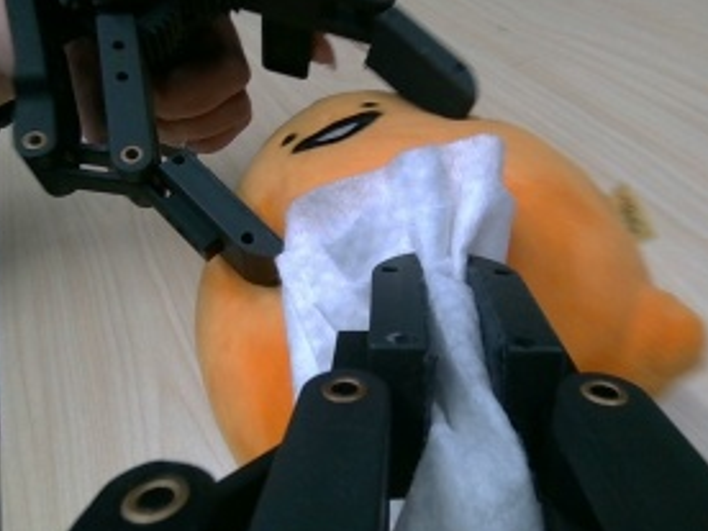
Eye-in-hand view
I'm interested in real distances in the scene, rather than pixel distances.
The distance separating point (x=229, y=155) and point (x=80, y=275) is roughly 10.8 cm.
Of point (x=537, y=524) and the crumpled white wipe near (x=393, y=209), the one with the larger depth is the crumpled white wipe near (x=393, y=209).
The range offset of point (x=442, y=121) beyond the plush near (x=583, y=247) is 3.8 cm.
